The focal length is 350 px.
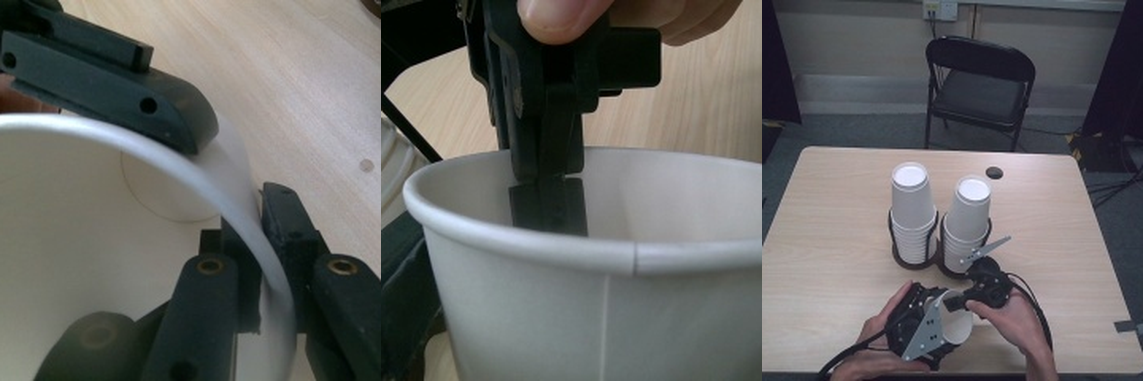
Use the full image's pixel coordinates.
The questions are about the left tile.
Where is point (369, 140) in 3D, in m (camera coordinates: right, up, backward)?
(0.085, 0.024, -0.156)

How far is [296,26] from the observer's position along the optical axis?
0.194 meters

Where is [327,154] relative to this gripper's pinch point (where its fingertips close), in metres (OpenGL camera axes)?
(0.048, 0.024, -0.053)

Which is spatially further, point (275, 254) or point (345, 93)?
point (345, 93)

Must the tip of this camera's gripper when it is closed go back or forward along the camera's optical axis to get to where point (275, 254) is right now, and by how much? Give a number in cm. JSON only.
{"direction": "back", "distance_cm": 3.5}

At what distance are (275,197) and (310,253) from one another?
0.091 ft

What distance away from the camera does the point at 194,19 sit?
0.236 m

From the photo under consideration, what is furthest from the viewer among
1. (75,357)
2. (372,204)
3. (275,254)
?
(372,204)

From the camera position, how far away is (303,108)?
17.7 cm

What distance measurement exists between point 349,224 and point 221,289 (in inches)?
4.25

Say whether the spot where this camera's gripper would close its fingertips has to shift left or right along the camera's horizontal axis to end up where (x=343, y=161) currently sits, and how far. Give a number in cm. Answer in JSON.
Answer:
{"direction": "right", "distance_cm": 5.3}

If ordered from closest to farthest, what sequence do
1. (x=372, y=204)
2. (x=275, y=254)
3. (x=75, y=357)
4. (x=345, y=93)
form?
(x=75, y=357)
(x=275, y=254)
(x=372, y=204)
(x=345, y=93)

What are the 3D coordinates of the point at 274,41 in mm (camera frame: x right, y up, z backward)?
(49, 87, -198)

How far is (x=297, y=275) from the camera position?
0.075m

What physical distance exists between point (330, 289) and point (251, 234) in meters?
0.020

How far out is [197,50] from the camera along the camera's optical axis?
0.226 m

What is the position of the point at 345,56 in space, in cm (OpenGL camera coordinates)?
(8.1, 7.1, -17.3)

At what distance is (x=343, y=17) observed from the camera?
0.180 m

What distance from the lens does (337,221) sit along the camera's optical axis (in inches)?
6.02

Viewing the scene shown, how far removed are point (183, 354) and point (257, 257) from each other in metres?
0.030

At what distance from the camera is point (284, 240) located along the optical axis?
76 mm

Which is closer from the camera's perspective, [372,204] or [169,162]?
[169,162]

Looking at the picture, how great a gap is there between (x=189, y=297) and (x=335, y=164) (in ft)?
0.408

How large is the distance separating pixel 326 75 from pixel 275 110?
0.032 m

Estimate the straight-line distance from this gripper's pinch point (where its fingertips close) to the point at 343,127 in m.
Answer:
0.085

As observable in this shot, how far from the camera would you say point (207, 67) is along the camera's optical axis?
21.8 cm

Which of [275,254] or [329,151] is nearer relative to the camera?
[275,254]
